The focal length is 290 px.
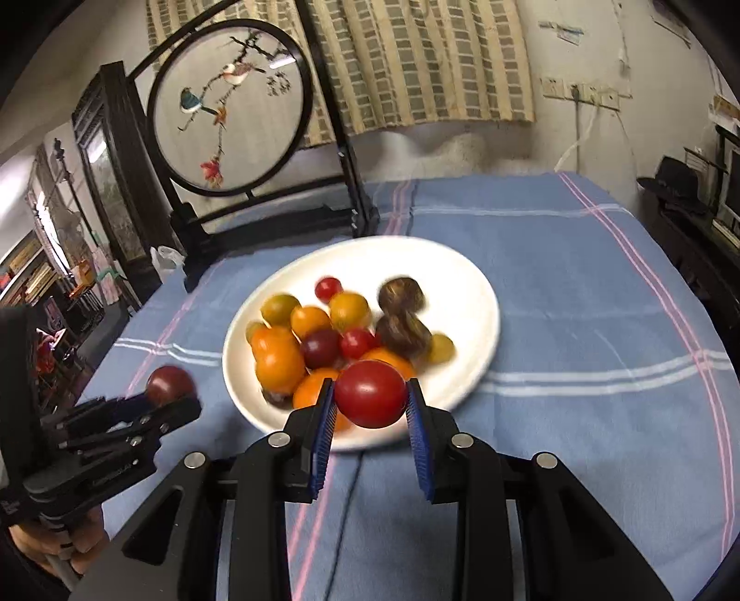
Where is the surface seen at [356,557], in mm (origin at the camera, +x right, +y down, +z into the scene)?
(-9, 151, 129)

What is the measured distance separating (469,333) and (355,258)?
0.172 metres

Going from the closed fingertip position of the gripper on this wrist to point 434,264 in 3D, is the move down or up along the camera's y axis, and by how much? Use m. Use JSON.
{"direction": "up", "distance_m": 0.089}

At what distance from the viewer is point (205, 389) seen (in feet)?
0.837

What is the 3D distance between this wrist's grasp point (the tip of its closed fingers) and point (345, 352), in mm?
88

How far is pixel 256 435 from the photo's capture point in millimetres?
210

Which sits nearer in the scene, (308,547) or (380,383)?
(380,383)

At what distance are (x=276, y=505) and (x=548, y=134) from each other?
3.771 feet

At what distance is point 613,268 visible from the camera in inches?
9.56

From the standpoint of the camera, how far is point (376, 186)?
21.84 inches

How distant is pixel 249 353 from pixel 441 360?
18.1 centimetres

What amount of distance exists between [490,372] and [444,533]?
0.126m

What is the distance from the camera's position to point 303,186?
37.1 centimetres

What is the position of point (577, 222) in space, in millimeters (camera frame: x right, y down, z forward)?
(307, -137, 326)

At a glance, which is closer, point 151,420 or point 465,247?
point 151,420

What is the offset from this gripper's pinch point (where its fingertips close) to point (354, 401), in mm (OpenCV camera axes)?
(-8, -2, -20)

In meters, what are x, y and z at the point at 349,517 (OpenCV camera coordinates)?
(-0.014, 0.132, 0.151)

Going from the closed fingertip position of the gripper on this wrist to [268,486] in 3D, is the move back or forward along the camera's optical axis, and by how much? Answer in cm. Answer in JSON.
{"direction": "back", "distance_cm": 7.3}

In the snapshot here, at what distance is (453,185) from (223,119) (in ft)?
1.394

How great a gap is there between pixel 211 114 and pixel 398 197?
14.26 inches

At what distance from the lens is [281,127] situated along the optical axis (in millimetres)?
319

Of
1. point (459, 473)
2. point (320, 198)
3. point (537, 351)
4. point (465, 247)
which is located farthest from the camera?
point (320, 198)

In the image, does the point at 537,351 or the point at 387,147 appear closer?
the point at 537,351

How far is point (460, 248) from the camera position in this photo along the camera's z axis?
0.343m

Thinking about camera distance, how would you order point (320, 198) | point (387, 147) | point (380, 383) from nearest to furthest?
point (380, 383) < point (320, 198) < point (387, 147)

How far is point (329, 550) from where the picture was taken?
13.5 cm

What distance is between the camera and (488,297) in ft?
0.749
